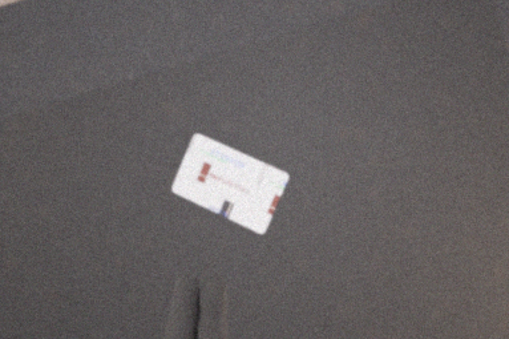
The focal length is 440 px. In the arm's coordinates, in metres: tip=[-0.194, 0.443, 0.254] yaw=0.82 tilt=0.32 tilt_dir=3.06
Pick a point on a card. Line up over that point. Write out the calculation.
Card: pixel (230, 182)
Spot straight below the gripper: (266, 196)
Gap right in the picture: about -0.030 m
Gap up in the picture: about 0.010 m
Picture right, in the arm's axes = (cos(yaw), sin(yaw)) = (cos(0.82), sin(0.82)) = (0.682, 0.731)
Picture up, in the arm's axes = (-sin(yaw), cos(yaw)) = (-0.731, 0.682)
Move = gap right * picture right + gap up * picture up = -0.030 * (0.682, 0.731) + 0.010 * (-0.731, 0.682) = (-0.028, -0.015) m
Goal = tip + move = (-0.194, 0.443) + (-0.028, -0.015) = (-0.222, 0.428) m
Distance to move = sqrt((-0.028)^2 + (-0.015)^2) = 0.032 m
Already lined up (within 0.02 m)? 0.032 >= 0.02, so no
